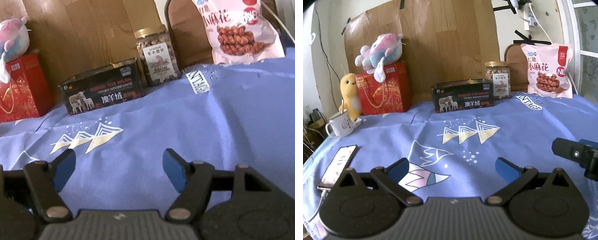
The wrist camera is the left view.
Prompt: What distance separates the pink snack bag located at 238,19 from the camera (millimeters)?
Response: 414 mm

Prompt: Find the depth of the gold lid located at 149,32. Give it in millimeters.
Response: 504 mm

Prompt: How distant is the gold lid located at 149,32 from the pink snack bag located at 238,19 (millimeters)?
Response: 233 mm

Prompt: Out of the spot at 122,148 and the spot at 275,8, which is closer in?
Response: the spot at 122,148

